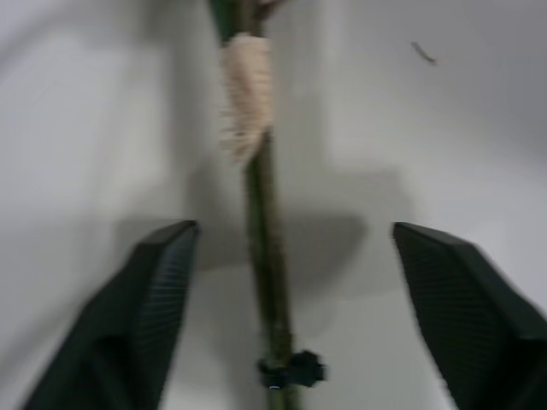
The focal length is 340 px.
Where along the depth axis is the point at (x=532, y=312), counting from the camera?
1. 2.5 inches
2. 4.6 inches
1
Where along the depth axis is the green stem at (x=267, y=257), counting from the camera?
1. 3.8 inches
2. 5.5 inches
1
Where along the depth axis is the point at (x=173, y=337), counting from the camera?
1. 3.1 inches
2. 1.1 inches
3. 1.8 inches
1
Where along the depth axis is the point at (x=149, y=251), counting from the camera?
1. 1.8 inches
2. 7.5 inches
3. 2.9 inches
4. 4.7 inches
3
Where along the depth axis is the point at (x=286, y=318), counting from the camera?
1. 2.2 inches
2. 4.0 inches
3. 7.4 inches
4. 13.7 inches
2
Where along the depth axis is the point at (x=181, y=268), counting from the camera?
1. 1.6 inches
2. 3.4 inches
2
